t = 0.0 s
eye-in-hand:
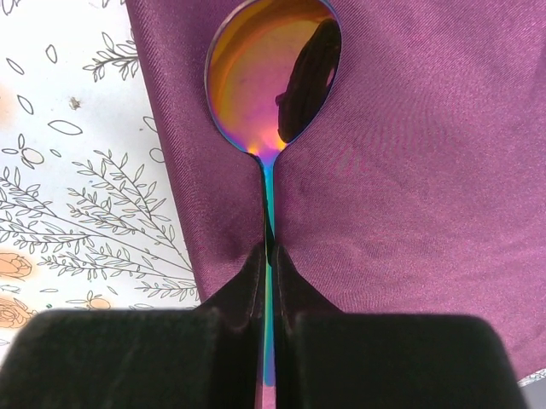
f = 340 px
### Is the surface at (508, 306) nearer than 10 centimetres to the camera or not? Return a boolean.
False

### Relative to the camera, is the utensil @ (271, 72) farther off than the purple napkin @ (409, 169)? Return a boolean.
False

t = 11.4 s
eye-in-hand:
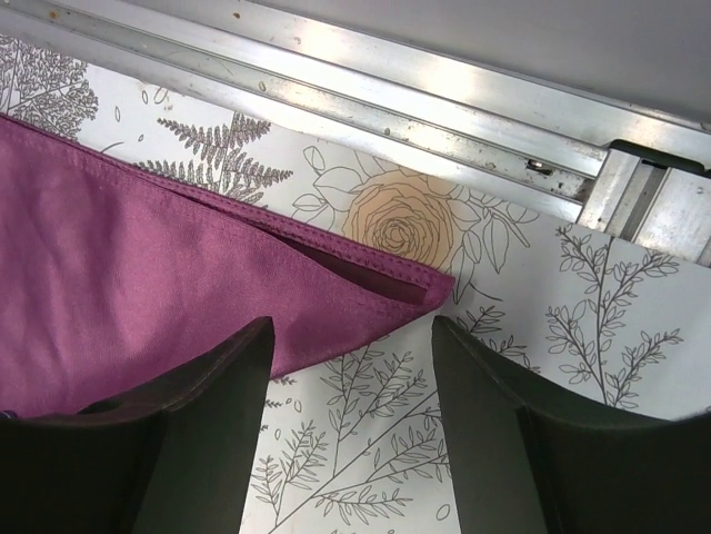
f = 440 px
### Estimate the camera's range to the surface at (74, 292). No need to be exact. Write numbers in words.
Twenty centimetres.

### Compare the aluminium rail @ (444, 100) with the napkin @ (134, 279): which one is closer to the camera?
The aluminium rail.

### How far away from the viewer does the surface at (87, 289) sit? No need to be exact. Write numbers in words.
Twenty centimetres.

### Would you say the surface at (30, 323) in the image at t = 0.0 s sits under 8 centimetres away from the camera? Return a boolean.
True

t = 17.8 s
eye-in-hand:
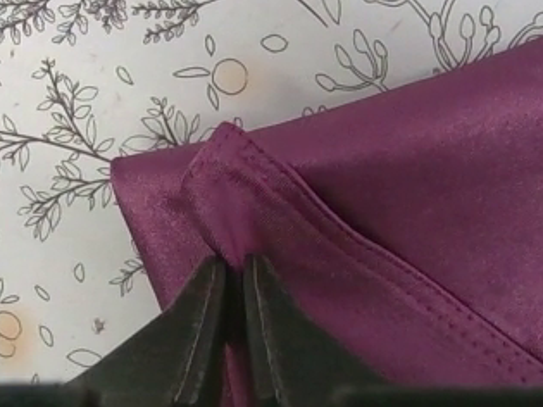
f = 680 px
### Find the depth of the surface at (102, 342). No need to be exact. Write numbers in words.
Eighteen centimetres.

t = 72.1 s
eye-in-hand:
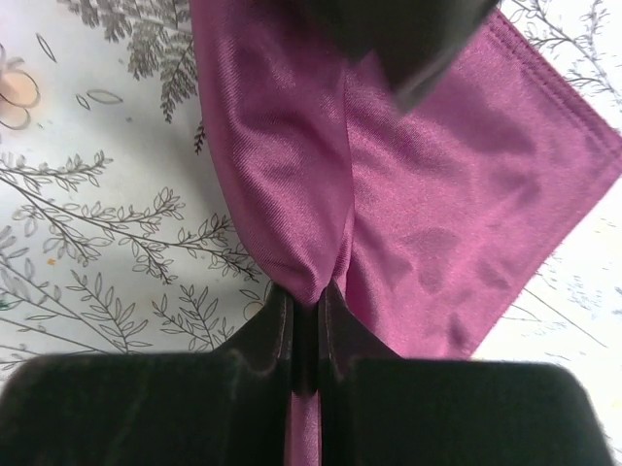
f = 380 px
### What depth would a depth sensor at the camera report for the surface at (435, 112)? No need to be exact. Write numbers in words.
Fifteen centimetres.

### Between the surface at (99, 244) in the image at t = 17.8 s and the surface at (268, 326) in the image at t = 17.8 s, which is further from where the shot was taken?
The surface at (99, 244) in the image at t = 17.8 s.

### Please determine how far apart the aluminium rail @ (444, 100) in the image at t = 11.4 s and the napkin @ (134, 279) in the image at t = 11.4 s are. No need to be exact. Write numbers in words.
Fifteen centimetres.

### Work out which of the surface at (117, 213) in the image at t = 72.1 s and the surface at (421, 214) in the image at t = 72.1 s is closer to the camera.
The surface at (117, 213) in the image at t = 72.1 s.

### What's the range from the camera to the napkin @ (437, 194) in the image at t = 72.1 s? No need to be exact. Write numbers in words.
Sixteen centimetres.

